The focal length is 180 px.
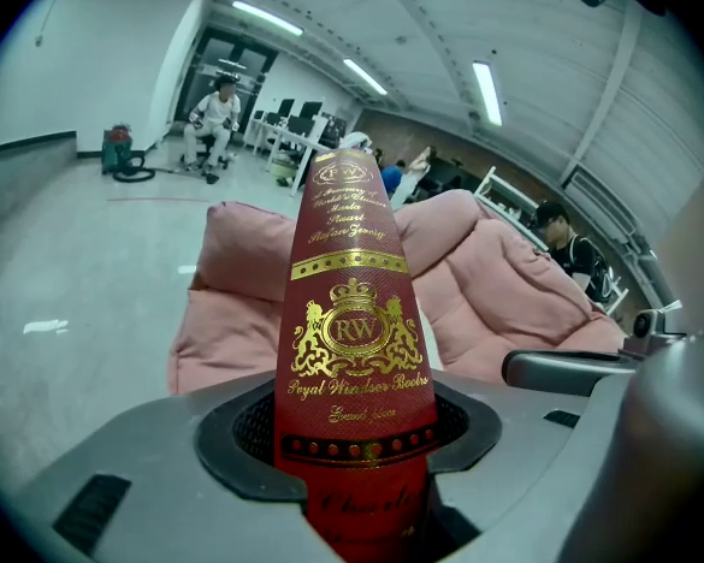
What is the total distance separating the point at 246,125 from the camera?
3027 millimetres

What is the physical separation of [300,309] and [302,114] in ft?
10.00

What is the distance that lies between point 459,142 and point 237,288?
4.67m

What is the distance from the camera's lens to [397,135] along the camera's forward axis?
372.6 centimetres

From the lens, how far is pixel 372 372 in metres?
0.07

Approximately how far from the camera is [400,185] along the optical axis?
268.1 cm

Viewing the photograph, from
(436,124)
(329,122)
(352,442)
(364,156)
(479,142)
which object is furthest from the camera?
(436,124)

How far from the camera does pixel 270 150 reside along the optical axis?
325.8 cm

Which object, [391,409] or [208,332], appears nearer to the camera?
[391,409]

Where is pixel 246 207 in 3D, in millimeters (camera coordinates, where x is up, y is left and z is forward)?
(130, 184, 277)

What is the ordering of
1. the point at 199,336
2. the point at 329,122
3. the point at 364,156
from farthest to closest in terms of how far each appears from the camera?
the point at 329,122
the point at 199,336
the point at 364,156

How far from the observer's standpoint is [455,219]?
0.44 metres

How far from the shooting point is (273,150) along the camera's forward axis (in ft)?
7.94

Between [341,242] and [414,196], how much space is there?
3.91 meters

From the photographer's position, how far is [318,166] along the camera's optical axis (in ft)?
0.38

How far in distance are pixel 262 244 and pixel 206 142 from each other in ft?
8.45

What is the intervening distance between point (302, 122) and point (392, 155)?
278.9cm

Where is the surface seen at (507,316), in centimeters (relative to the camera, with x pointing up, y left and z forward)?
(-7.8, -34.0, 32.9)

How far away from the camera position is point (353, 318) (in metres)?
0.08

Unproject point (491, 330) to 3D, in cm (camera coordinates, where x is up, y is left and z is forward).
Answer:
(-11.1, -31.7, 35.1)

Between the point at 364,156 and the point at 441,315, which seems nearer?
the point at 364,156

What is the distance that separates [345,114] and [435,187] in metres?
3.50

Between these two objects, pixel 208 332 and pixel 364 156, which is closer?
pixel 364 156
